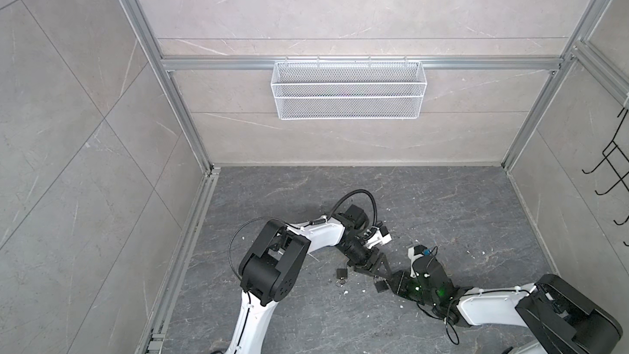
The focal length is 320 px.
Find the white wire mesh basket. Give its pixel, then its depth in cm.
(299, 94), 90.3 cm
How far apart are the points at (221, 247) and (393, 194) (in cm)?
61.4
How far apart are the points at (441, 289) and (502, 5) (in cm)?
75.7
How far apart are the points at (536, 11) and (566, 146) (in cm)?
40.2
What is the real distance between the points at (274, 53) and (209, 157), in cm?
52.0
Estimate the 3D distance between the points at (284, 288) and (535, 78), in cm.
98.8
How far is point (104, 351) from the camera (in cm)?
75.0
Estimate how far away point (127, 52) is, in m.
0.83
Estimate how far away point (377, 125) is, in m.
1.13
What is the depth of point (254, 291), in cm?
58.9
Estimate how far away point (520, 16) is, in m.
0.86
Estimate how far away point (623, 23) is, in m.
0.77
